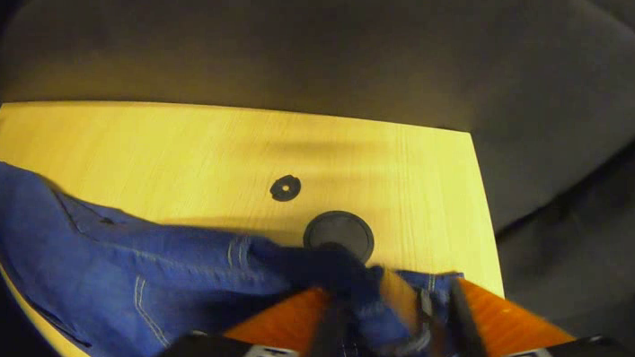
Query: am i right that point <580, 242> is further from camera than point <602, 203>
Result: Yes.
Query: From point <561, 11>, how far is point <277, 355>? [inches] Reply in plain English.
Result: The distance separating point <561, 11> and point <277, 355> is roughly 10.8 inches.
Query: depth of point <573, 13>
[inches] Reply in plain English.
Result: From the lens, point <573, 13> is about 4.4 inches away.
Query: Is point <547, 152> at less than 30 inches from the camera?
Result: Yes.
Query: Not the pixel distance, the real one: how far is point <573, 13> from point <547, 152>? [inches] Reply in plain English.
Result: Measured point to point, point <573, 13> and point <547, 152> are 9.9 inches apart.
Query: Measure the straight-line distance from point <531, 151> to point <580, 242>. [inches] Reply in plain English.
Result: Point <531, 151> and point <580, 242> are 13.0 inches apart.
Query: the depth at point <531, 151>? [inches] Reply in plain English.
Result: Point <531, 151> appears at a camera distance of 11.8 inches.
